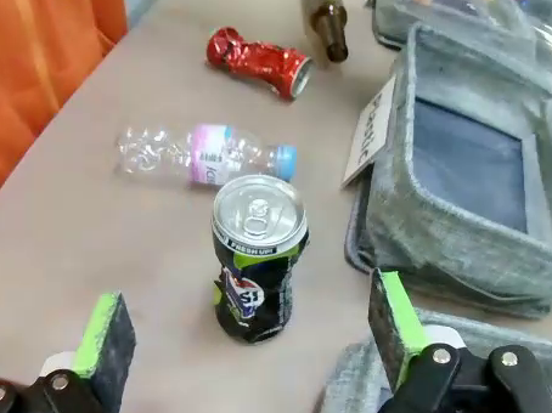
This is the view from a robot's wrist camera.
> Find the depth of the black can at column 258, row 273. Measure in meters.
About 0.258 m from the camera.
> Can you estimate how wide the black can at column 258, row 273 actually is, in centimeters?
4.9 cm, roughly.
